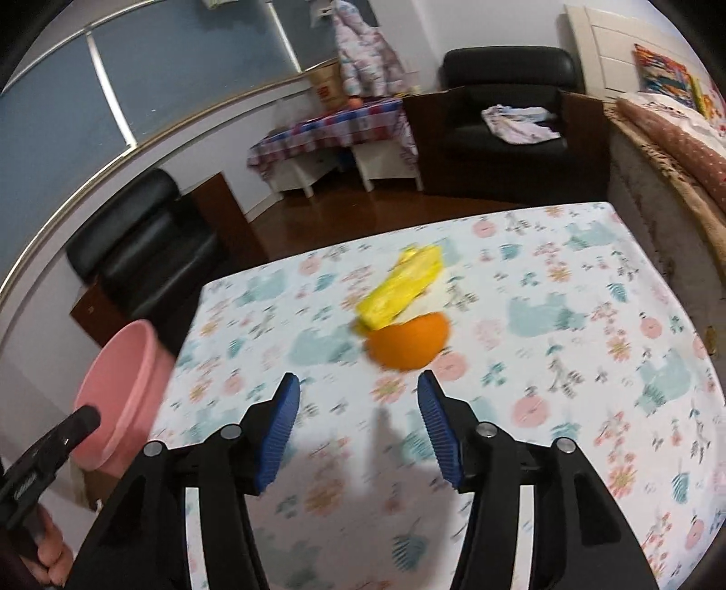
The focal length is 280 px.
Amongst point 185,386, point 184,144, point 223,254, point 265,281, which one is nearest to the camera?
point 185,386

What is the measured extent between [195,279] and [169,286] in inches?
4.99

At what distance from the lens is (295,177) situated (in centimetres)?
183.9

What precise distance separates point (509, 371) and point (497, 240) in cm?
13.5

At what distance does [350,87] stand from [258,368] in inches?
67.49

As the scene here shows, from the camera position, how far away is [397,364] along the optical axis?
0.600 ft

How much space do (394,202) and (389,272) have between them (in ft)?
4.266

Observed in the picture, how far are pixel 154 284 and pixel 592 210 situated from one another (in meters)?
1.320

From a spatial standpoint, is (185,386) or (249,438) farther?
(185,386)

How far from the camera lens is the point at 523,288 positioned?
0.196m

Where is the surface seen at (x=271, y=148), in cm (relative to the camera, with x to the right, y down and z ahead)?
(-63.1, -112.3, 166.4)

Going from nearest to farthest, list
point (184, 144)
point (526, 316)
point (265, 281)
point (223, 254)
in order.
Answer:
point (526, 316) → point (265, 281) → point (223, 254) → point (184, 144)

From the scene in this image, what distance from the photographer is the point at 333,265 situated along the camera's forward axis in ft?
0.928

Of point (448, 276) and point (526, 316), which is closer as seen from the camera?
point (526, 316)

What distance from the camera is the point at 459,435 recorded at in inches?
2.94

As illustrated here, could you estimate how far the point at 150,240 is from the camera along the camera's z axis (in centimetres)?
115.1

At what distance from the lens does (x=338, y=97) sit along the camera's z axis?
1419 millimetres

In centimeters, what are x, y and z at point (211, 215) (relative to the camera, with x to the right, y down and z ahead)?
(-64.6, -40.1, 104.0)

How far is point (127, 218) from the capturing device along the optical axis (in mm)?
1076

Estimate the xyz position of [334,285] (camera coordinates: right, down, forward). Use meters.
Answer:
(-0.025, -0.021, 0.268)

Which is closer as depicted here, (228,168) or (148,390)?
(148,390)

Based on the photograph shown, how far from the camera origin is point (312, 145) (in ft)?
4.902

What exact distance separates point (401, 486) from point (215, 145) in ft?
7.053
